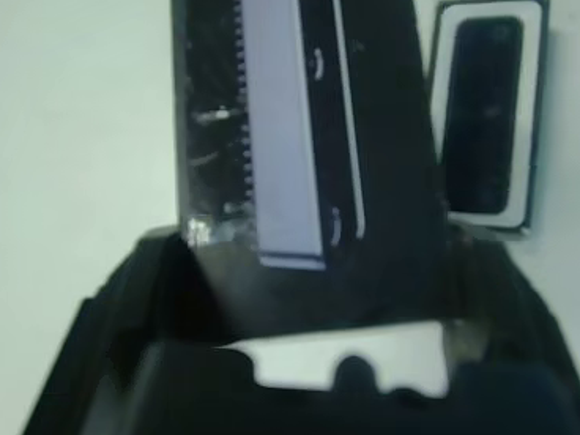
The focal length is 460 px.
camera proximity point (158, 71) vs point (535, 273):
point (535, 273)
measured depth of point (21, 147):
31.7 cm
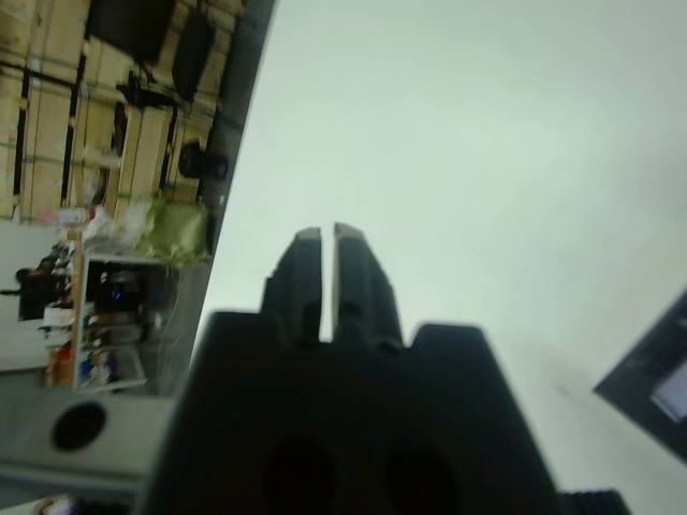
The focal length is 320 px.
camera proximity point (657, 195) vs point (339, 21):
point (657, 195)
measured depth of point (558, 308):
17.2 cm
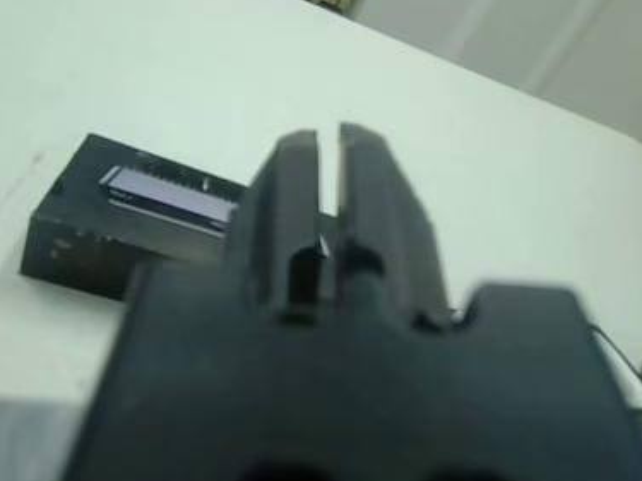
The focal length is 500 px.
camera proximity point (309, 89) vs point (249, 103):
point (249, 103)
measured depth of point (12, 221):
17.5 cm
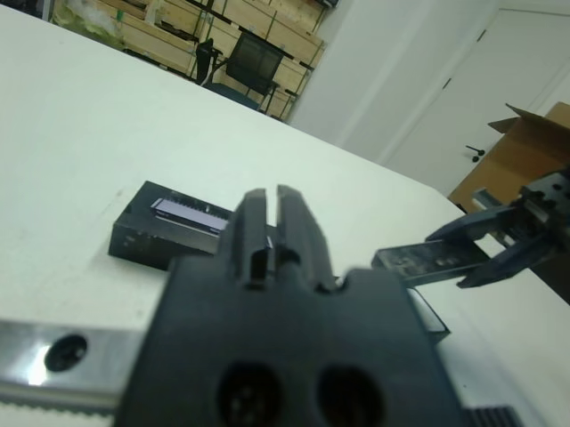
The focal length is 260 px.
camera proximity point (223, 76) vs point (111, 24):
point (111, 24)
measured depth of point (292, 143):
54.8 cm
